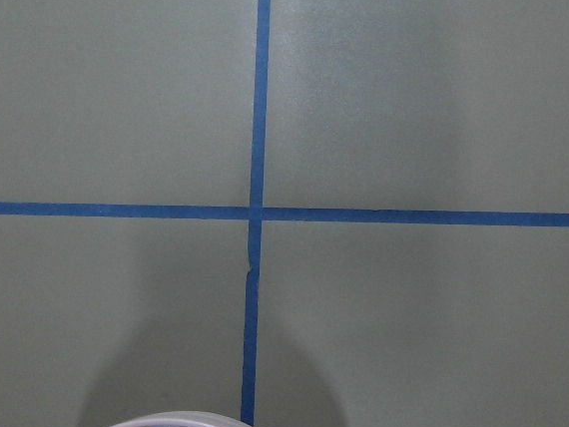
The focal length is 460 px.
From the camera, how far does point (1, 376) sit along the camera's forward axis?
360 millimetres

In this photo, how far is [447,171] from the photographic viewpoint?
0.35 m

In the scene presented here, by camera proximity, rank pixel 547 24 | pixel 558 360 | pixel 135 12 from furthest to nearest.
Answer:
pixel 135 12 → pixel 547 24 → pixel 558 360

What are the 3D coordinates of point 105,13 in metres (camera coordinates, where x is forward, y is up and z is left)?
(0.381, 0.164, 0.146)

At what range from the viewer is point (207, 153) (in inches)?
14.27

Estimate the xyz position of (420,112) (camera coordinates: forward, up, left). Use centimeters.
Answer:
(35.1, 7.7, -10.4)

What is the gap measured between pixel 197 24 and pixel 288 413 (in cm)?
31.0

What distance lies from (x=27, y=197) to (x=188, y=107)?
14.7 cm

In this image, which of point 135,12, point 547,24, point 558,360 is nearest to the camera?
point 558,360

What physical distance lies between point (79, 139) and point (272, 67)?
0.16m

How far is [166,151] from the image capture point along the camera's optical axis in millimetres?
365

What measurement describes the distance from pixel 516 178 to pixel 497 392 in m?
0.16

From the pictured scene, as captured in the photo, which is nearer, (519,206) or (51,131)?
(519,206)

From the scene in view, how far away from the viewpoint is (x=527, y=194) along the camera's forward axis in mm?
339

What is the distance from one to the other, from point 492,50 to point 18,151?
0.38 m

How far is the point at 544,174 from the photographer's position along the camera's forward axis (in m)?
0.34

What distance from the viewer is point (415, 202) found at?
0.35 meters

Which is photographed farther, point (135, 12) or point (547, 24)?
point (135, 12)

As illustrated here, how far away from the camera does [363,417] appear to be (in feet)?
1.10

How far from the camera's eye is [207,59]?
36.9 cm

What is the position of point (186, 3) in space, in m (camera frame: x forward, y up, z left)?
(0.375, 0.170, 0.079)

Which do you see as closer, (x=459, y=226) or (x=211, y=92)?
(x=459, y=226)

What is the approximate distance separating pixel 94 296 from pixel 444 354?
26.8cm
